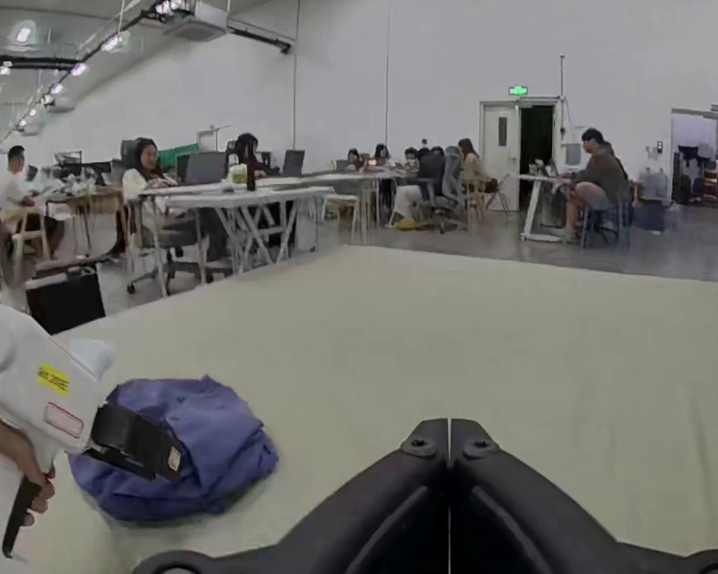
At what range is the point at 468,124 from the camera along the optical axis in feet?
21.745

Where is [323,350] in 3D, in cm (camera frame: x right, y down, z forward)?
(-6.9, 11.9, 74.5)

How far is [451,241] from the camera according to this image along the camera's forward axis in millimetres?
4257

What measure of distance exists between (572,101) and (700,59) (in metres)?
2.577

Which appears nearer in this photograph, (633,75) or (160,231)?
(160,231)

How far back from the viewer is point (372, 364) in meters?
0.684

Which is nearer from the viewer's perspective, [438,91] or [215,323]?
[215,323]

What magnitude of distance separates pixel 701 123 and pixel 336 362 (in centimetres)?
772.7

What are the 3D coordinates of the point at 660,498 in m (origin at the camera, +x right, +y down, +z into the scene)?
(0.306, 0.245, 0.300)

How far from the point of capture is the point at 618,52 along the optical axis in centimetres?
484.1

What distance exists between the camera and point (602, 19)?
4.776m

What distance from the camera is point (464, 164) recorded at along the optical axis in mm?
5194

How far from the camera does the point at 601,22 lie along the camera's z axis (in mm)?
4805

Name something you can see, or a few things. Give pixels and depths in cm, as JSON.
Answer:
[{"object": "shirt", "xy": [205, 447], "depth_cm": 38.6}]

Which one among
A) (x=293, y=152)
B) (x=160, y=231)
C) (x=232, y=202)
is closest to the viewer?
(x=232, y=202)

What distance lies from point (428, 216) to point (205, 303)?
436.9 cm

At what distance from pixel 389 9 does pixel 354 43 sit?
3.443ft

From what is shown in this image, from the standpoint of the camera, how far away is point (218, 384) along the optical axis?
23.16 inches
